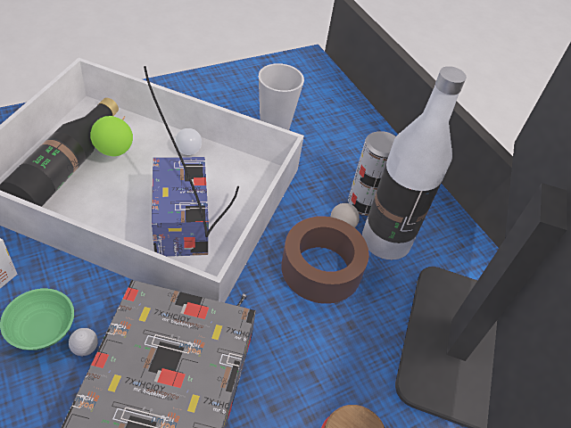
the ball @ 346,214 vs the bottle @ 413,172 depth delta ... 13 cm
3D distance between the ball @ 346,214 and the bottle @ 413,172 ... 15 cm
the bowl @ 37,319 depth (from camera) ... 71 cm
